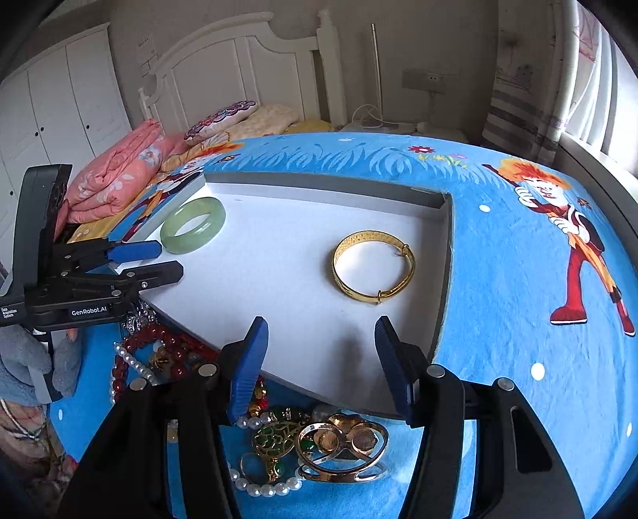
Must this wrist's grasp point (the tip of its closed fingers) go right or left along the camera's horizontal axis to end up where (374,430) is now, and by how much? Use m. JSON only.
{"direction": "right", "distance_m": 0.026}

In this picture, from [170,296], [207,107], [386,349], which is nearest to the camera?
[386,349]

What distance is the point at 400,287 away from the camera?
0.153m

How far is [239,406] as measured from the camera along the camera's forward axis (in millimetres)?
71

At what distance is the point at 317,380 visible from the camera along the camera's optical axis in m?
0.123

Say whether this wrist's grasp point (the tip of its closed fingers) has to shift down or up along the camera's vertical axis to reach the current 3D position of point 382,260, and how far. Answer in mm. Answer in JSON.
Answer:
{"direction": "up", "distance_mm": 39}

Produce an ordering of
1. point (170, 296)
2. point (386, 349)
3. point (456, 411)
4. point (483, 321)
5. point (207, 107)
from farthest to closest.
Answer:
point (207, 107) → point (170, 296) → point (483, 321) → point (386, 349) → point (456, 411)

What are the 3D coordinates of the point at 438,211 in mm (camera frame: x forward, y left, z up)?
(188, -99, 44)

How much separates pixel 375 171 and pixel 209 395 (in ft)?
0.934

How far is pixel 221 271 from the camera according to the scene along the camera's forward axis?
7.60 inches

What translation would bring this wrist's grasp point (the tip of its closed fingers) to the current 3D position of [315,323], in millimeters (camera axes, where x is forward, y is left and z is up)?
(20, 4, 0)

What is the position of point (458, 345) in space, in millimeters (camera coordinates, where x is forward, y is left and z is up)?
(127, -83, -49)

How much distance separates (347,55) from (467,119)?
1.905 ft

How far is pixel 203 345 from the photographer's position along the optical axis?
0.142 meters

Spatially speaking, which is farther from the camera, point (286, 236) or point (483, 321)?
point (286, 236)

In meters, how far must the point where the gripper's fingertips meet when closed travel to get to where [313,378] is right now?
0.027

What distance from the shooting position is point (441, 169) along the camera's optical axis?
0.273 meters

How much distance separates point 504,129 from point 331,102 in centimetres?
72.8

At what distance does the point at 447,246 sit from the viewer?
0.148 metres

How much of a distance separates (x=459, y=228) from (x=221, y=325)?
0.209 meters

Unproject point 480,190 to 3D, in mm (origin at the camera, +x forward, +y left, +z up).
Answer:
(234, -186, 86)

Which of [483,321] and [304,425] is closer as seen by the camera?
[304,425]

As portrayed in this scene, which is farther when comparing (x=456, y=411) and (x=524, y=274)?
(x=524, y=274)

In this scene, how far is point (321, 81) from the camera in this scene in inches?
34.67

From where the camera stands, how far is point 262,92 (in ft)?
3.242

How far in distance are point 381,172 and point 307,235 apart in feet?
0.462

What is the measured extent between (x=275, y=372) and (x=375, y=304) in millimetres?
74
